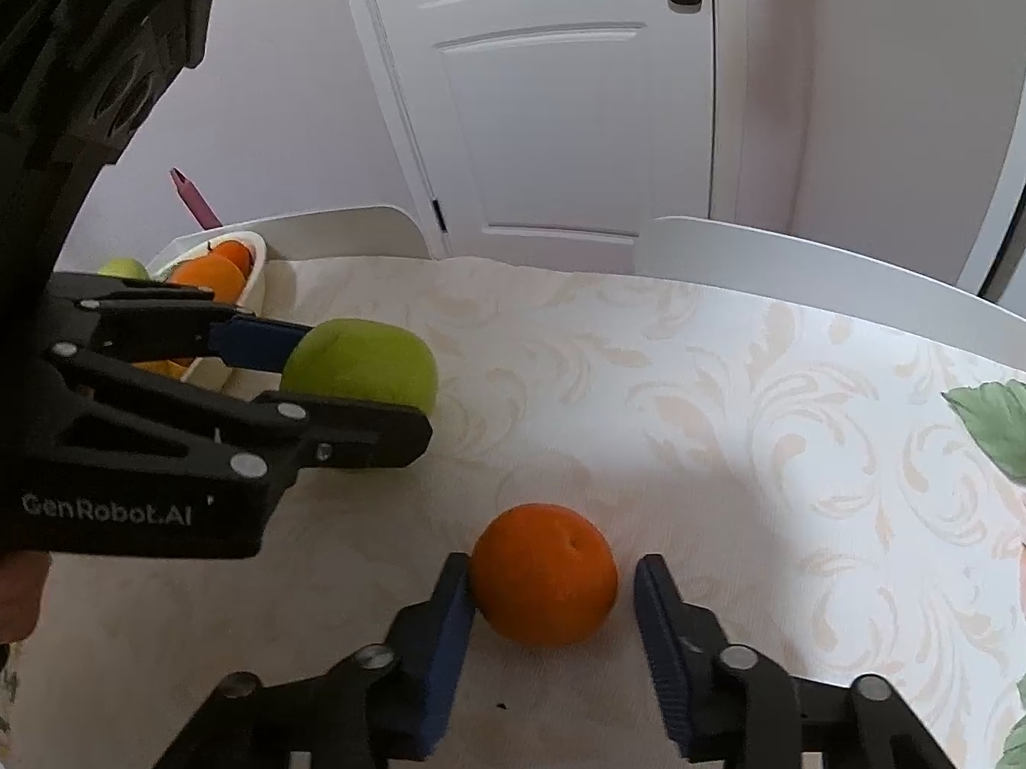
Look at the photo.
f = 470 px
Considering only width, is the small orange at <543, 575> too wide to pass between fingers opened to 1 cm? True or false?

true

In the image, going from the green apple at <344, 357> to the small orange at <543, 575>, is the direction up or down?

down

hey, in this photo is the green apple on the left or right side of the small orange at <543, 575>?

left

